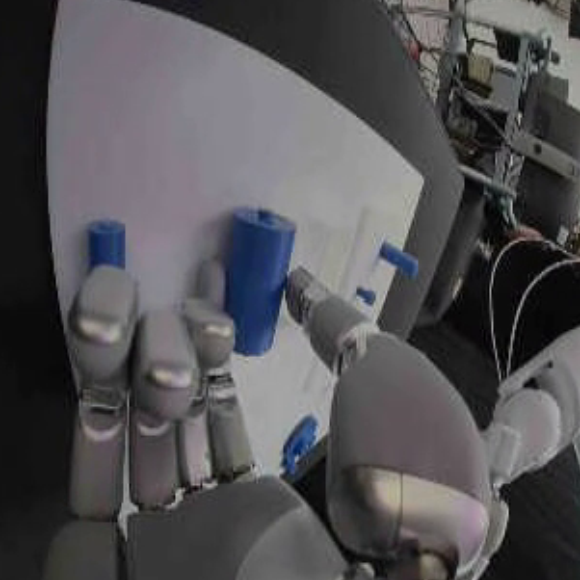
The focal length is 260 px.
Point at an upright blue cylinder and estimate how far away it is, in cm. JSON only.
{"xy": [259, 276], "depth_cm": 12.2}
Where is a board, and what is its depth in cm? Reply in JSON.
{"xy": [170, 120], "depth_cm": 8.7}
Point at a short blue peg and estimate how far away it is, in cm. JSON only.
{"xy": [108, 243], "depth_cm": 8.1}
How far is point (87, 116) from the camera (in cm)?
6.7
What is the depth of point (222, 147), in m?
0.106
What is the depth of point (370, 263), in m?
0.251
